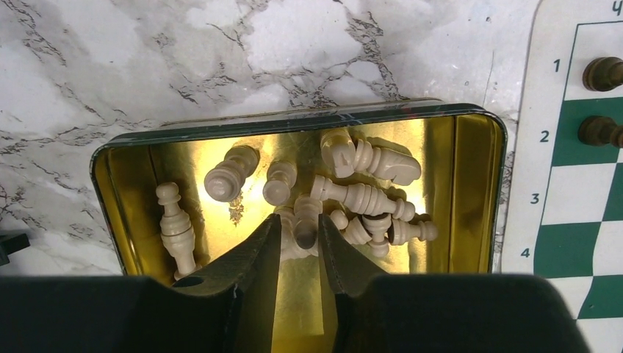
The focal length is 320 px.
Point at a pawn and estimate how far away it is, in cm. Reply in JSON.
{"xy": [175, 227], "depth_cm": 17.4}
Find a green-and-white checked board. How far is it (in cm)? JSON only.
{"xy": [563, 234], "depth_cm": 19.4}
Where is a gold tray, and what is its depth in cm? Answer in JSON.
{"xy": [450, 134], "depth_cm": 17.3}
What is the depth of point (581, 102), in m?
0.170
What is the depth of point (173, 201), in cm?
17.2
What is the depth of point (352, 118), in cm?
12.4
